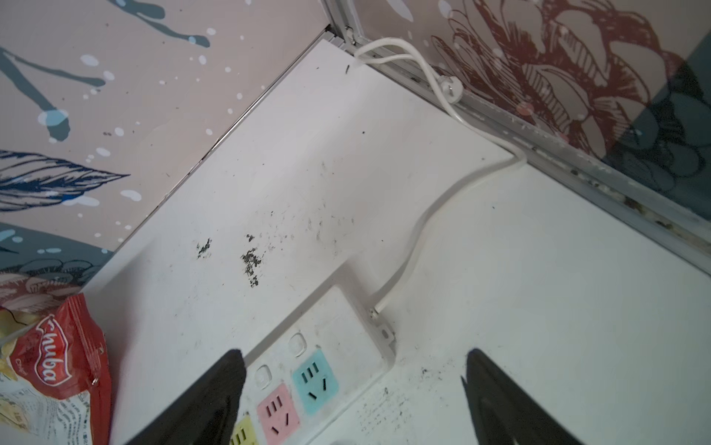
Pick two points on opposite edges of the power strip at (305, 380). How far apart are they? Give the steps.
True size ≈ 8.6 cm
Edge pixels: (270, 342), (338, 415)
Apparent size = √((338 − 270)² + (415 − 342)²) = 100 px
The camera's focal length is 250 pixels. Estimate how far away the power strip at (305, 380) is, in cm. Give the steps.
Distance = focal length × true size ÷ apparent size = 250 × 8.6 ÷ 100 = 21.5 cm
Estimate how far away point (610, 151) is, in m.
0.231
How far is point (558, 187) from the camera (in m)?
0.215
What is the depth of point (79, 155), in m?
0.360
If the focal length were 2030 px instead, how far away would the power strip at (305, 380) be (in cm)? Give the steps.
Distance = focal length × true size ÷ apparent size = 2030 × 8.6 ÷ 100 = 174.6 cm
